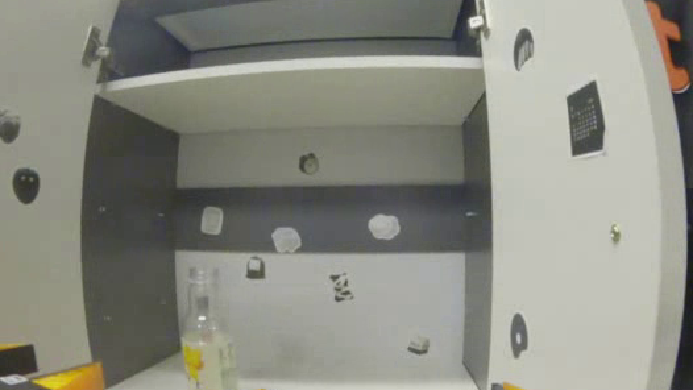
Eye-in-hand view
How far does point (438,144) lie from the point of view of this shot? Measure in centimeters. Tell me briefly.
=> Looking through the camera, point (438,144) is about 67.0 cm away.
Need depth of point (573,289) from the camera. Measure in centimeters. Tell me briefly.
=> Looking through the camera, point (573,289) is about 20.9 cm away.
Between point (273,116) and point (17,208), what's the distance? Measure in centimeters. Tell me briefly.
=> From point (273,116) to point (17,208) it is 38.6 cm.
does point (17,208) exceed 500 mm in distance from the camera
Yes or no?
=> no
